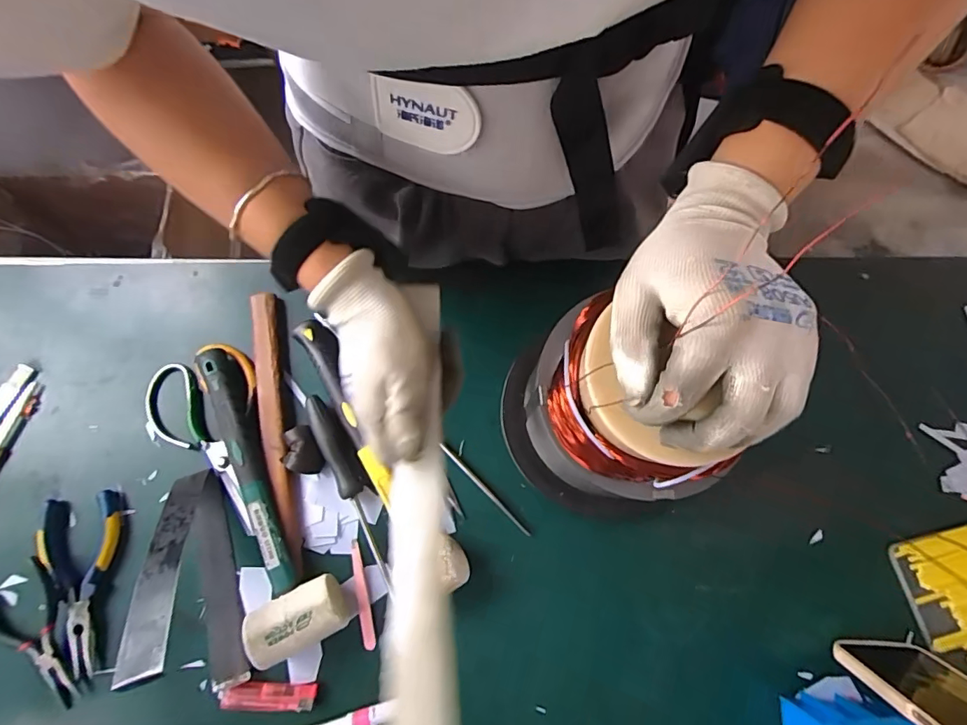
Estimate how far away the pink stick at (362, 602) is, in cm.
44.8
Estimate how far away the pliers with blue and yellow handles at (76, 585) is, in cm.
44.1
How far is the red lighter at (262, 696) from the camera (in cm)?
42.4
